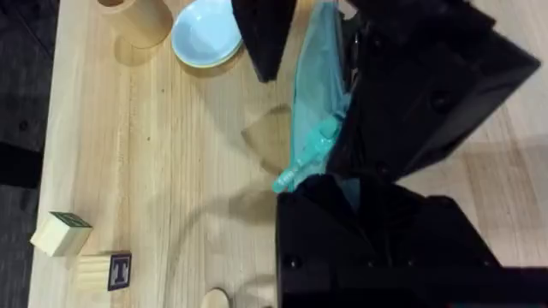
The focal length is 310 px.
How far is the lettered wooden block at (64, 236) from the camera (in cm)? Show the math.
Physical size ~ 4.0 cm
Edges: (42, 223), (81, 246)
Apparent size = sqrt((81 - 42)**2 + (246 - 223)**2) = 45 px
Depth = focal length * physical size / apparent size = 310 * 4.0 / 45 = 27.6 cm
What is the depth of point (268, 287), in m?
0.261
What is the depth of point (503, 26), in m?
0.282
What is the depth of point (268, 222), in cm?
27.5
